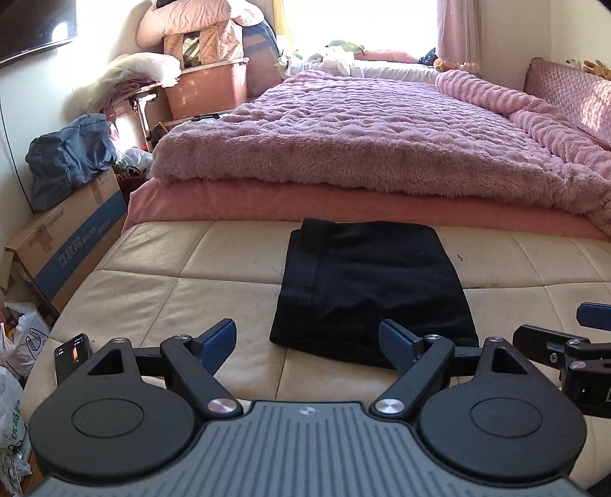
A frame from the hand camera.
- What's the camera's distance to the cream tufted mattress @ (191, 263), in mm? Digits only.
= 468
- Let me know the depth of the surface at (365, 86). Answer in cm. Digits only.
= 146.6
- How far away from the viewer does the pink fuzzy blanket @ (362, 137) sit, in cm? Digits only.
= 53.0
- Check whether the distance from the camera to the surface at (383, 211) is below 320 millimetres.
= No
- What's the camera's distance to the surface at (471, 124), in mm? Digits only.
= 848
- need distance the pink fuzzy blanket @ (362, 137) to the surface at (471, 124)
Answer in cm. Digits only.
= 65.1
